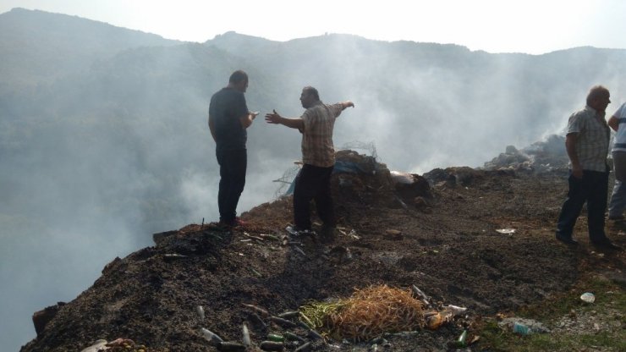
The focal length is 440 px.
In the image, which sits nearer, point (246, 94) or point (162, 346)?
point (162, 346)

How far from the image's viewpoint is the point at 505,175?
11164 mm

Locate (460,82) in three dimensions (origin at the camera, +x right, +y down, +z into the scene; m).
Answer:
(11.87, -7.52, 35.38)

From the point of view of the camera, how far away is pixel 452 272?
14.2 feet

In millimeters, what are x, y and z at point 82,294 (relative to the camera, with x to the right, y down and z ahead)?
(-1995, 1029, 3809)

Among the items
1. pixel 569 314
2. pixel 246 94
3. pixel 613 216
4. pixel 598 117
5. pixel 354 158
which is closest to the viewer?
pixel 569 314

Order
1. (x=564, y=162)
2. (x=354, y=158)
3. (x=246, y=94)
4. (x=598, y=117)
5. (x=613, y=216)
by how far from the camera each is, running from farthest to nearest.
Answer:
(x=246, y=94)
(x=564, y=162)
(x=354, y=158)
(x=613, y=216)
(x=598, y=117)

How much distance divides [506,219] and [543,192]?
2825mm

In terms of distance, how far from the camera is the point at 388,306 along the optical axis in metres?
3.24

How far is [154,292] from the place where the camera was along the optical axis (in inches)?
130

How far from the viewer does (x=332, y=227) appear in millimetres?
5809

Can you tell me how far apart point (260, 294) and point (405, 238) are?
2.67m

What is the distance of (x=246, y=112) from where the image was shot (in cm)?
532

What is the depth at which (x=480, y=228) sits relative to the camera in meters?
6.45

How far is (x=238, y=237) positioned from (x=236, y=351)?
2.24m

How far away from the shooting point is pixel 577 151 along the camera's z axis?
491 centimetres

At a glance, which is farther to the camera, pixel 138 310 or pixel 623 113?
pixel 623 113

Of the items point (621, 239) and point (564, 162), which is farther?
point (564, 162)

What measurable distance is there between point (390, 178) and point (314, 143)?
3.39 meters

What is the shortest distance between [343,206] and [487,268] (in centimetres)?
298

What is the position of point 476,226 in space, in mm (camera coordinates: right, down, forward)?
(2434, 748, 6543)

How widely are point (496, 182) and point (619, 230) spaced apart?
4.52 meters

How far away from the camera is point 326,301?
12.0 ft
